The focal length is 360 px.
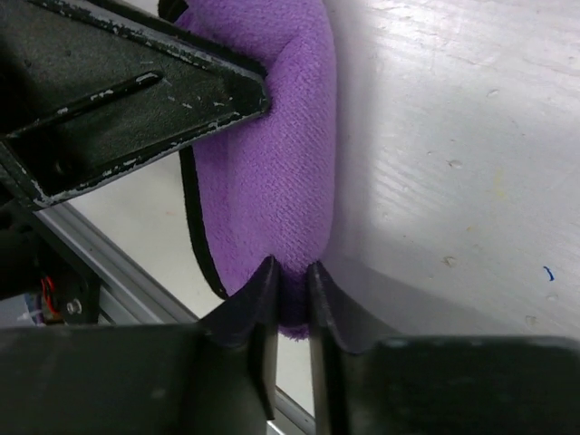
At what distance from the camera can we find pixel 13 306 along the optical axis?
14.62 inches

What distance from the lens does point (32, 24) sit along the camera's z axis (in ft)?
0.33

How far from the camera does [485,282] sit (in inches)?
4.99

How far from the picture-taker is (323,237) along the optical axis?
0.14 m

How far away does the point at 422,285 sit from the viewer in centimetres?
14.0

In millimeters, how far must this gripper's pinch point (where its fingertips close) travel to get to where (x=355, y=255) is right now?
28

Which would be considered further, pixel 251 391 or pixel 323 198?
pixel 323 198

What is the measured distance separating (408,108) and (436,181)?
0.03 m

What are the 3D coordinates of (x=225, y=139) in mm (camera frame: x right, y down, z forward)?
(-30, -35, 147)

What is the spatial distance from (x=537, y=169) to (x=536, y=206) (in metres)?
0.01

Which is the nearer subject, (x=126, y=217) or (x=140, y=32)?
(x=140, y=32)

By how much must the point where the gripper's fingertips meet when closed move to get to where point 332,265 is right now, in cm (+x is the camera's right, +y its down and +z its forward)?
(1.7, 0.1, 1.3)

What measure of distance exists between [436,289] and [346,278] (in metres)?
0.04

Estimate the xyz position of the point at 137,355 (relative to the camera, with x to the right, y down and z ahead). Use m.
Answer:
(-0.015, 0.012, 0.032)

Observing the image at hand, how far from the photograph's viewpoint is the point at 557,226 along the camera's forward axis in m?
0.11

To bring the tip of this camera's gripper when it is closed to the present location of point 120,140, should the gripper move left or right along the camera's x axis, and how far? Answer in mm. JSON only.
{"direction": "left", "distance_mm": 57}

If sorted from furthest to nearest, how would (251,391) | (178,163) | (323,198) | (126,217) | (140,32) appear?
(126,217), (178,163), (323,198), (140,32), (251,391)

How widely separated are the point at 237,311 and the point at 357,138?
0.09 meters

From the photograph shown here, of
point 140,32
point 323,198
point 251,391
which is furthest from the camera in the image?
point 323,198

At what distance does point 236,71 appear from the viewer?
0.371ft

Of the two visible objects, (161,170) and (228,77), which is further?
(161,170)

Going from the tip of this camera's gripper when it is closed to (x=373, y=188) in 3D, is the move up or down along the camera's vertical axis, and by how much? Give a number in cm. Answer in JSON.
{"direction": "up", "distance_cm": 3.2}

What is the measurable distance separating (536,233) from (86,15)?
0.497ft

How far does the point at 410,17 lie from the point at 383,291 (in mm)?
104

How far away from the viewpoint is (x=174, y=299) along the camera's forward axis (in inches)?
9.63

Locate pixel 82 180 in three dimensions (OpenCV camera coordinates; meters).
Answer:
(-0.070, -0.014, 0.116)

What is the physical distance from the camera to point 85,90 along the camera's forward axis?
0.361ft
